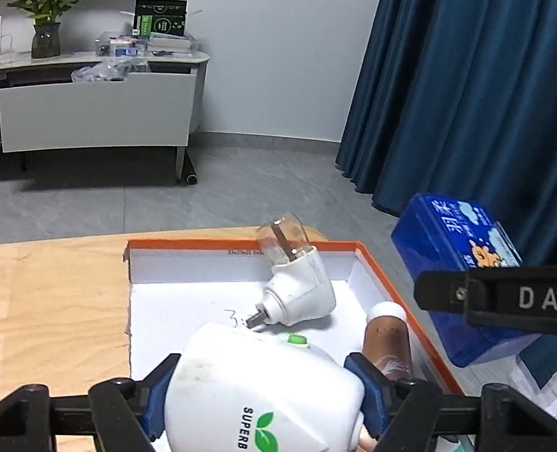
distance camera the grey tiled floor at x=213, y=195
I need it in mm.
about 1391 millimeters
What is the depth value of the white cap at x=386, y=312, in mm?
about 295 millimeters
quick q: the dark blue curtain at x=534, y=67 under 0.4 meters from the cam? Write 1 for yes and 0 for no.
0
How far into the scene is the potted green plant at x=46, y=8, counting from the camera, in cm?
about 101.6 centimeters
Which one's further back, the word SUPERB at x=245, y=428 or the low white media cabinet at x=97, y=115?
the low white media cabinet
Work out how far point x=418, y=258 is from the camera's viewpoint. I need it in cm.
about 19.1 centimeters
